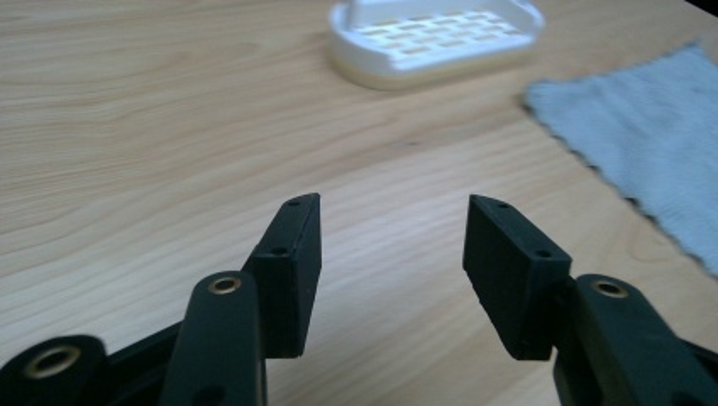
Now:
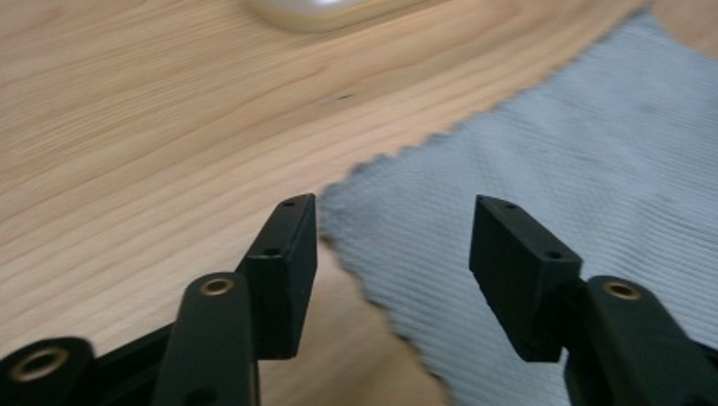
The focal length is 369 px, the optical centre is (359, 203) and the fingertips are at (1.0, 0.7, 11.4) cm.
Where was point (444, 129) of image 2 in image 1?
[491, 176]
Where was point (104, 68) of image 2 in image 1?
[221, 102]
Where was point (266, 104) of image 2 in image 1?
[350, 143]
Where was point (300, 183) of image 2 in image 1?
[376, 209]
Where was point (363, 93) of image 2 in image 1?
[427, 143]
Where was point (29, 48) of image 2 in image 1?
[165, 81]
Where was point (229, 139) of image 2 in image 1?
[321, 168]
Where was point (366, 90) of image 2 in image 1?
[429, 140]
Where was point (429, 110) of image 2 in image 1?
[479, 161]
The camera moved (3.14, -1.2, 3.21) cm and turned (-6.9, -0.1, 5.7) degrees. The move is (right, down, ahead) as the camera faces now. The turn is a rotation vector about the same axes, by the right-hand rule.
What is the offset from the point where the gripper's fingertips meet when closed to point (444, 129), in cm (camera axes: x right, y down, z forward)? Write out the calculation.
Match in image 1: (491, 176)
Lens distortion: small
Corrected for the turn = (491, 176) rotated by (6.9, 0.1, -5.7) degrees = (489, 117)
Parallax in x = 489 − 444 = 45 px
Pixels from centre = 489 − 359 = 130 px
Depth = (focal length × move right − pixels from centre × move ahead) / parallax = (369 × 3.14 − 130 × 3.21) / 45 = (1158.66 − 417.3) / 45 = 741.36 / 45 = 16.5 cm
Right of the camera = (x − centre x) × depth / focal length = (444 − 359) × 16.5 / 369 = 3.8 cm
Down from the camera = (y − centre y) × depth / focal length = (129 − 203) × 16.5 / 369 = -3.3 cm
From the fingertips = (right, down, depth) − fingertips = (3.8, -3.3, 16.5) − (1.0, 0.7, 11.4) = (2.8, -4.0, 5.1) cm
Between the fingers? no
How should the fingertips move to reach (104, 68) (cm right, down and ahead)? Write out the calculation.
Match in image 1: (221, 102)
Lens distortion: small
Corrected for the turn = (221, 102) rotated by (6.9, 0.1, -5.7) degrees = (204, 68)
Parallax in x = 204 − 104 = 100 px
Pixels from centre = 204 − 359 = -155 px
Depth = (focal length × move right − pixels from centre × move ahead) / parallax = (369 × 3.14 − (-155) × 3.21) / 100 = (1158.66 − (-497.55)) / 100 = 1656.21 / 100 = 16.6 cm
Right of the camera ≈ -11.6 cm
Down from the camera ≈ -6.2 cm
From the fingertips = (right, down, depth) − fingertips = (-11.6, -6.2, 16.6) − (1.0, 0.7, 11.4) = (-12.6, -6.9, 5.2) cm
Between the fingers? no
